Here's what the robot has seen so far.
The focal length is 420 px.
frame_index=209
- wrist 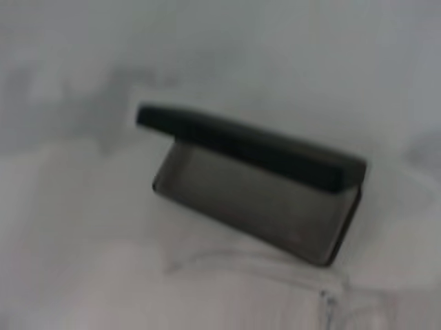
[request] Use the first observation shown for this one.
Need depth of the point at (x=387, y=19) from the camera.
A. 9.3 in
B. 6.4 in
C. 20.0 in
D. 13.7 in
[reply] D
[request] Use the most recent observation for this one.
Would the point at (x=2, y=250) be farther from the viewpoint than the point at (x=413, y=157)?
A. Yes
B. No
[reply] A
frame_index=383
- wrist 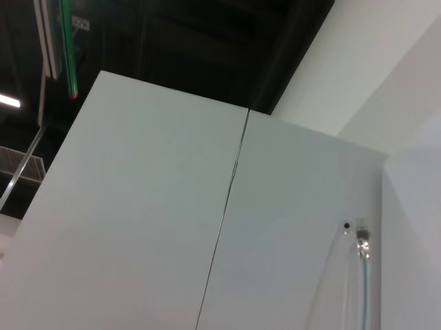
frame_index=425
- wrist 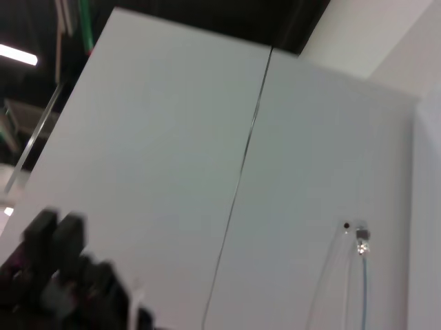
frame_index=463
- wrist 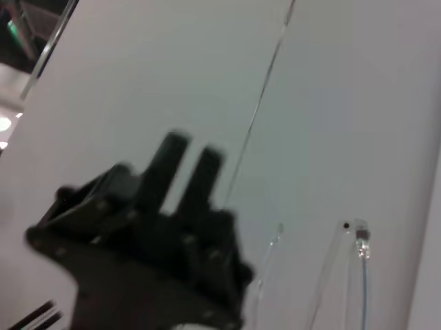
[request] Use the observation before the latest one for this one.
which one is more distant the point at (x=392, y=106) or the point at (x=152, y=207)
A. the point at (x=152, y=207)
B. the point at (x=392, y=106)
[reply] B
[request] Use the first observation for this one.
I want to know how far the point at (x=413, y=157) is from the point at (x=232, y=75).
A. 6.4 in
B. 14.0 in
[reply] A
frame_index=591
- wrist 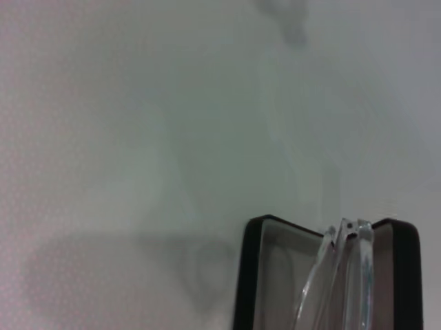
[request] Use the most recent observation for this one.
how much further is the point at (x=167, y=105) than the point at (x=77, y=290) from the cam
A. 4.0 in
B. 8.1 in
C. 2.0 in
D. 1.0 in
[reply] C
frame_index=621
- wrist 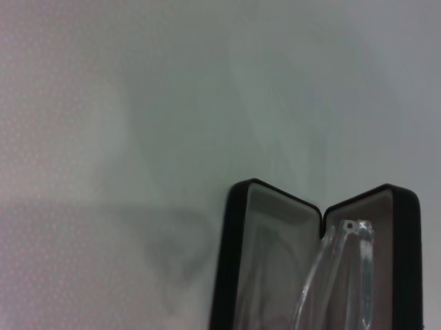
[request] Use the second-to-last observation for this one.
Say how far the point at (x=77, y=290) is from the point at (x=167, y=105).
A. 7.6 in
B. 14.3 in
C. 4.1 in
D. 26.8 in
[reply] C
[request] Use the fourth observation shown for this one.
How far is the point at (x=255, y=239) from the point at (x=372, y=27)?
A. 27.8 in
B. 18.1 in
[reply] B
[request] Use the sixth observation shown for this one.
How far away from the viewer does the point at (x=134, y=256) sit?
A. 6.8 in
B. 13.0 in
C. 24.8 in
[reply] A
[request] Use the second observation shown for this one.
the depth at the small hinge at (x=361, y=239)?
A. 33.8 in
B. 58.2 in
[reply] A
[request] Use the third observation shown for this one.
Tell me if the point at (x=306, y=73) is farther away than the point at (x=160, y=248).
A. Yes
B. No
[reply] A
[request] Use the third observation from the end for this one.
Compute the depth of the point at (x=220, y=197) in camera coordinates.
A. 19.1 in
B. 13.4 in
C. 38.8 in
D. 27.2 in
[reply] D
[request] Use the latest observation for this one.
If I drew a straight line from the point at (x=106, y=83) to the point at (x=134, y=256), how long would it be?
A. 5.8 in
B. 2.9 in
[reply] B
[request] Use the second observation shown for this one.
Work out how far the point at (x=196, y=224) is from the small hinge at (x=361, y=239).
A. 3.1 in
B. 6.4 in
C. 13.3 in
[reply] C
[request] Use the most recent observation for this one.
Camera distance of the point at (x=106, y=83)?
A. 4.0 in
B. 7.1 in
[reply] B
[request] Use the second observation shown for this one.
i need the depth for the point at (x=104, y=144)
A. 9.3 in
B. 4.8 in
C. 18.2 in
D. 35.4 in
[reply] D
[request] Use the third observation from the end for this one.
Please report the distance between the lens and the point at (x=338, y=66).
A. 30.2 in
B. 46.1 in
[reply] A
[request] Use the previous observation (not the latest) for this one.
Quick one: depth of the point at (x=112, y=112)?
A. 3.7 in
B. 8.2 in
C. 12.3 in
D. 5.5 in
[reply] B
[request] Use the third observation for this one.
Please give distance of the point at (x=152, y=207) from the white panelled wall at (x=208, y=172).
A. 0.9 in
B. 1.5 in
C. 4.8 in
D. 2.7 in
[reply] C
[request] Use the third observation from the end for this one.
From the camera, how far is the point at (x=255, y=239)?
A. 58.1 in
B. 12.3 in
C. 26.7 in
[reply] C
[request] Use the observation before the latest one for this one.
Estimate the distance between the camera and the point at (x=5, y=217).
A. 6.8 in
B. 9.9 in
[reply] A
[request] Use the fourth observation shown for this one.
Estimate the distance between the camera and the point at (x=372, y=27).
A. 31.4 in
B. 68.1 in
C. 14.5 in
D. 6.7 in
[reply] A
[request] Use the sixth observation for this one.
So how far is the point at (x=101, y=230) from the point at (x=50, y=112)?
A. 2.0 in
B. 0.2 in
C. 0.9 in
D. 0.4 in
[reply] A
